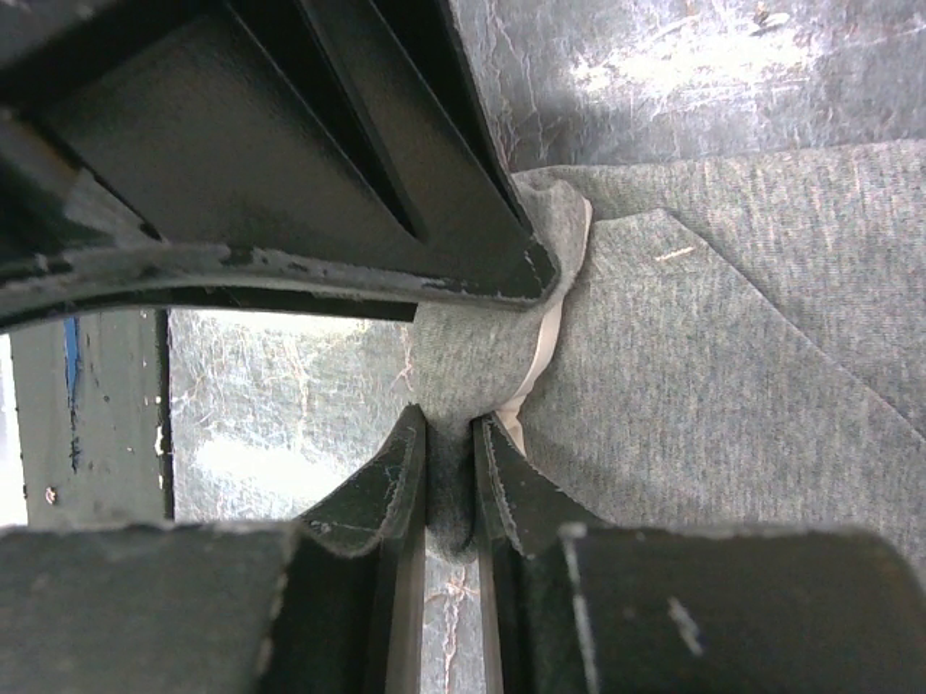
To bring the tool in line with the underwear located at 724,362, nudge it right.
